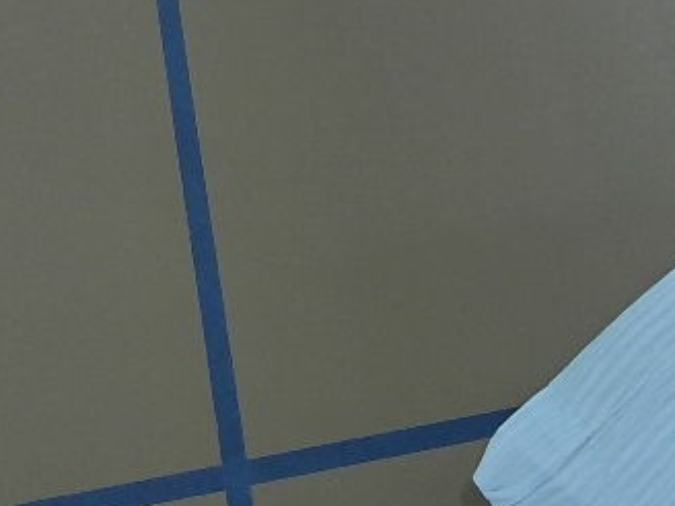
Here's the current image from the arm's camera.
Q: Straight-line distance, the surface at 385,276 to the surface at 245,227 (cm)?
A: ~6.4 centimetres
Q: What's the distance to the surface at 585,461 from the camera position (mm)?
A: ~384 millimetres
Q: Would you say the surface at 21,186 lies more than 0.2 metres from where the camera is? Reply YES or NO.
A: YES
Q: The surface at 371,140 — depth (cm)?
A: ~42.2 centimetres
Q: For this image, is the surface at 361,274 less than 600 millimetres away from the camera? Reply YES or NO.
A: YES
